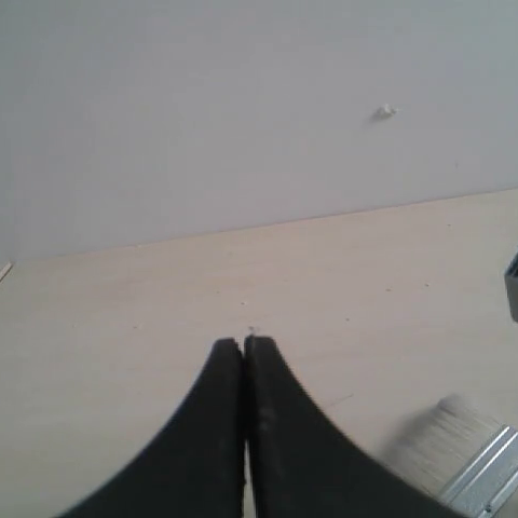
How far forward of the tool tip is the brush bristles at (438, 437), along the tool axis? 182mm
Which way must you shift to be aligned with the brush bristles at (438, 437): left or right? right
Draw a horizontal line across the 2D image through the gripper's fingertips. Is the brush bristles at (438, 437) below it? yes
